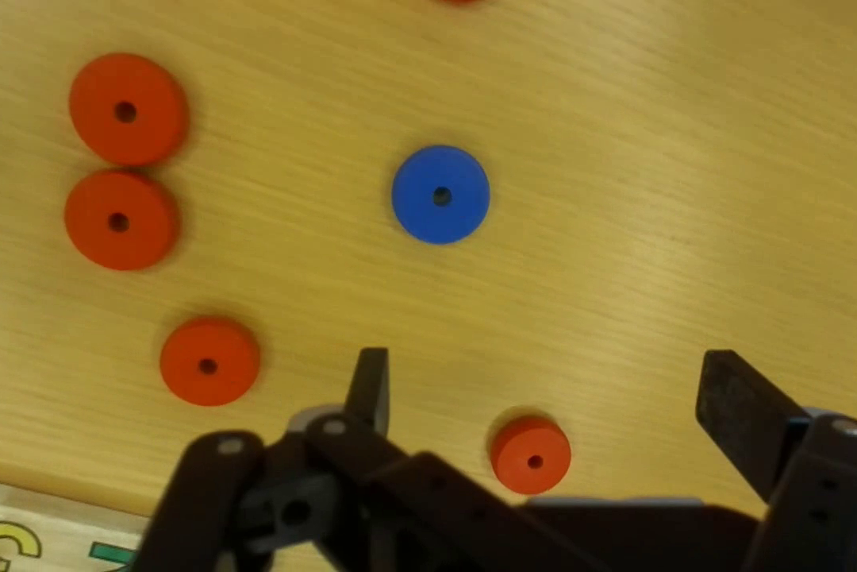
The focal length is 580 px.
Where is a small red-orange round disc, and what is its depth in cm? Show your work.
Location: (531, 450)
Edge pixels: (502, 483), (558, 427)
Span in the image = sqrt((558 - 502)^2 + (483 - 427)^2) = 79 px
Actual span ≈ 3.6 cm
Depth = focal length * actual span / span in the image = 580 * 3.6 / 79 = 26.4 cm
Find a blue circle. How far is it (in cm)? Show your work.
Location: (439, 185)
Edge pixels: (440, 145), (440, 244)
Span in the image = 244 - 145 = 99 px
Actual span ≈ 3.8 cm
Depth = focal length * actual span / span in the image = 580 * 3.8 / 99 = 22.3 cm
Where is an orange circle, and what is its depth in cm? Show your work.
Location: (128, 100)
Edge pixels: (128, 54), (128, 165)
Span in the image = 165 - 54 = 111 px
Actual span ≈ 3.7 cm
Depth = focal length * actual span / span in the image = 580 * 3.7 / 111 = 19.3 cm
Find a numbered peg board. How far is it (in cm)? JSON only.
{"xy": [5, 529], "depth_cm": 23.8}
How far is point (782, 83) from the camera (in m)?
0.237
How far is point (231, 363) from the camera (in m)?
0.232
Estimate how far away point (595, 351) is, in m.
0.263
